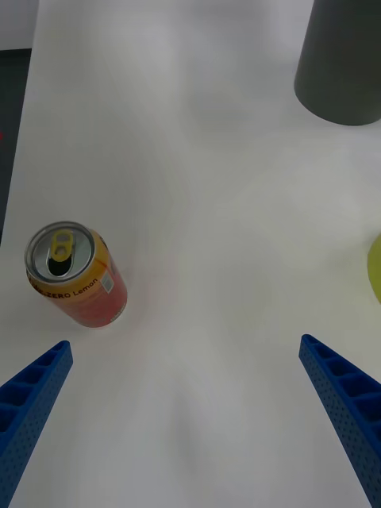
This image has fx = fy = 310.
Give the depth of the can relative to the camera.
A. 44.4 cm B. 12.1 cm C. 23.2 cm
C
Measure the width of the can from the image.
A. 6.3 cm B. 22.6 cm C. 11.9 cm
A
